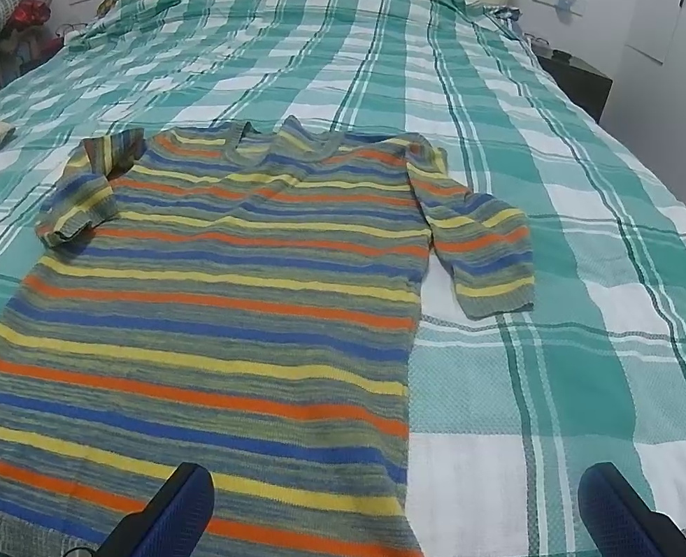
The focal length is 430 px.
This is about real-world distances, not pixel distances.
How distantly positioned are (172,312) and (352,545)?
20.2 centimetres

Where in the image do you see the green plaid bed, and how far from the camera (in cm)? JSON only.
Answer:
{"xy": [598, 351], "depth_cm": 28.3}

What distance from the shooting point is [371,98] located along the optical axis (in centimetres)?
68.0

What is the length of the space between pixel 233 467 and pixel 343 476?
0.060 metres

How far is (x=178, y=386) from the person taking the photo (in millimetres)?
250

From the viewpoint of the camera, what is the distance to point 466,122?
0.618m

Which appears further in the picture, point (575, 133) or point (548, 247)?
point (575, 133)

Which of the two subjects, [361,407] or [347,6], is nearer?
[361,407]

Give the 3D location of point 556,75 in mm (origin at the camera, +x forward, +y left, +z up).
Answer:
(1440, -818, 852)

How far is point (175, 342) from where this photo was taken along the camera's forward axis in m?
0.275

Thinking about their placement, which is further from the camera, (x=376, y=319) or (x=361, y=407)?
(x=376, y=319)

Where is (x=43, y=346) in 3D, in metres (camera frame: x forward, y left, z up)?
(0.269, 0.232, -0.041)

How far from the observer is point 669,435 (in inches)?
8.87

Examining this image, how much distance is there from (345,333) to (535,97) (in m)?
0.782

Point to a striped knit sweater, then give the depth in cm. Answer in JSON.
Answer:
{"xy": [220, 344], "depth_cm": 27.5}

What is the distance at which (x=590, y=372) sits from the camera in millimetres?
269

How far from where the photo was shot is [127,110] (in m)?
0.641

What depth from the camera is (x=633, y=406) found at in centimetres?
24.6

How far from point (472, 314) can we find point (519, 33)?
60.75 inches
